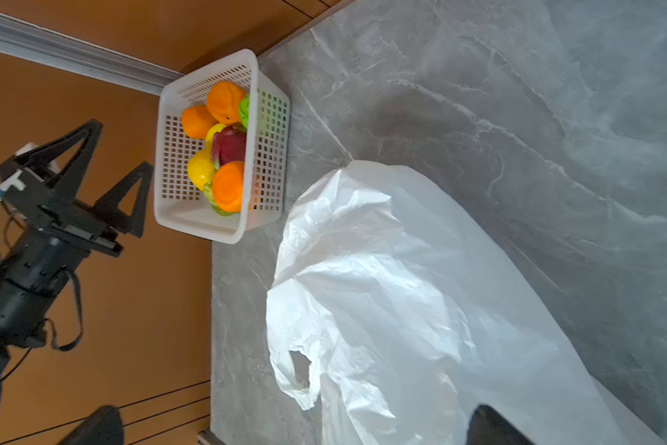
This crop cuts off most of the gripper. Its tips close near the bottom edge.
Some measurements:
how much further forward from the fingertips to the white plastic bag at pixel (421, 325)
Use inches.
4.7
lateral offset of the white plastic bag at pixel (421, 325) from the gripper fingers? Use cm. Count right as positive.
8.8
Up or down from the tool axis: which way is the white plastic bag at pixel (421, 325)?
down
